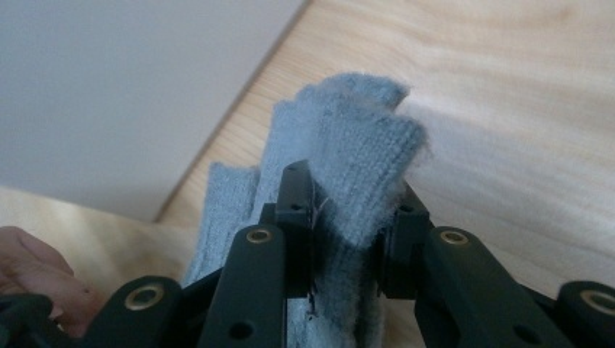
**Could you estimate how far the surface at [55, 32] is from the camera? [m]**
0.132 m

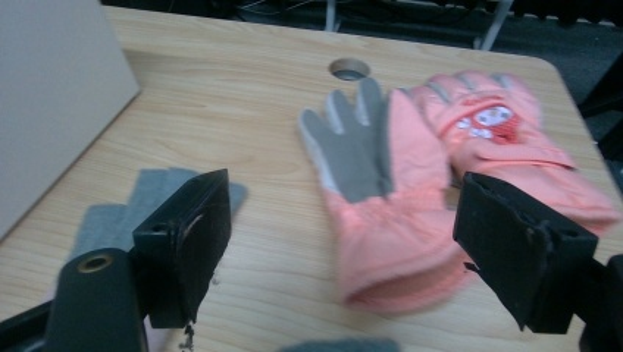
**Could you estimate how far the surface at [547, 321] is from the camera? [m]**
0.067 m

